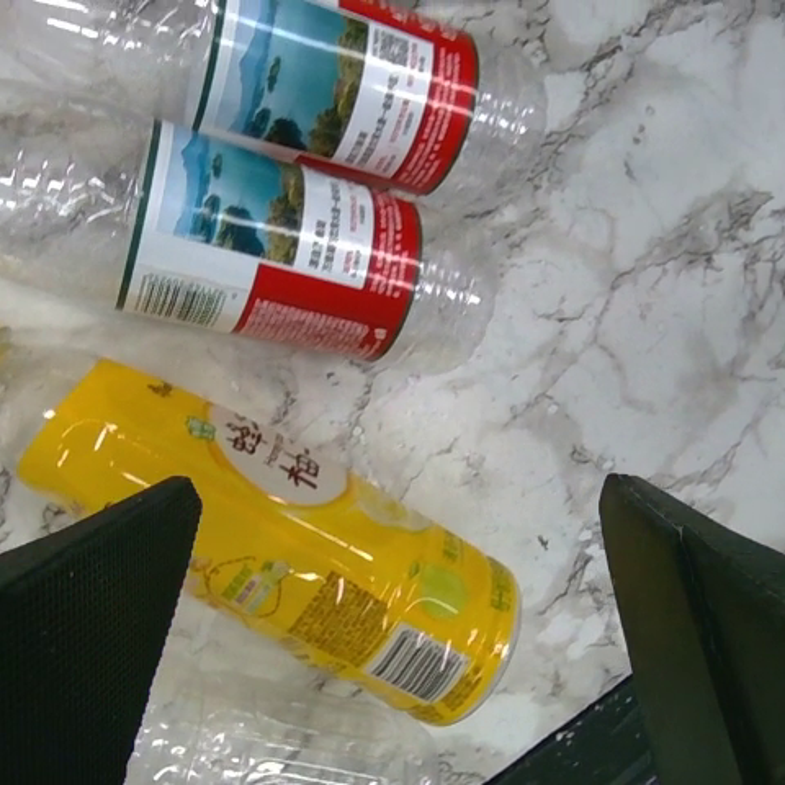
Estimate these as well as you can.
If the jaws kept going straight ahead, would they pass within 2 inches of the yellow-filled bottle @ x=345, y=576? Yes or no? -> no
Along the approach direction, how far must the gripper still advance to reach the yellow-filled bottle (inches)? Roughly is fine. Say it as you would aloud. -> one inch
